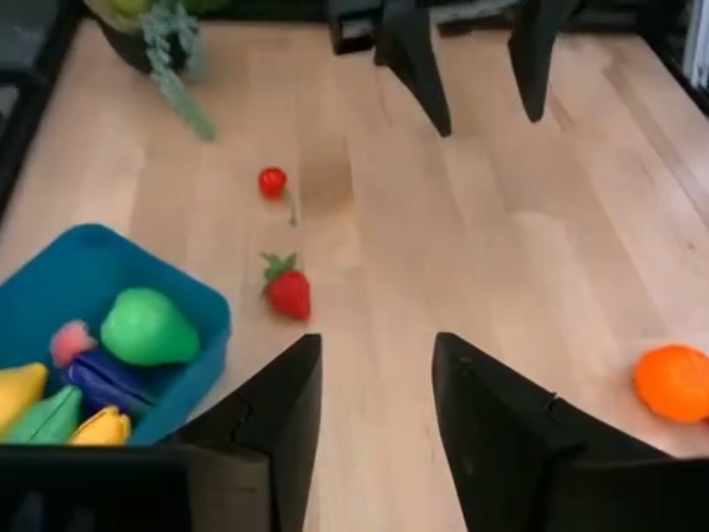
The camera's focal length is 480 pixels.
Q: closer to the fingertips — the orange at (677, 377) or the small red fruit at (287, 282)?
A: small red fruit
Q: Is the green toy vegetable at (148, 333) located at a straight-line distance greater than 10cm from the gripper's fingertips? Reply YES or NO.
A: YES
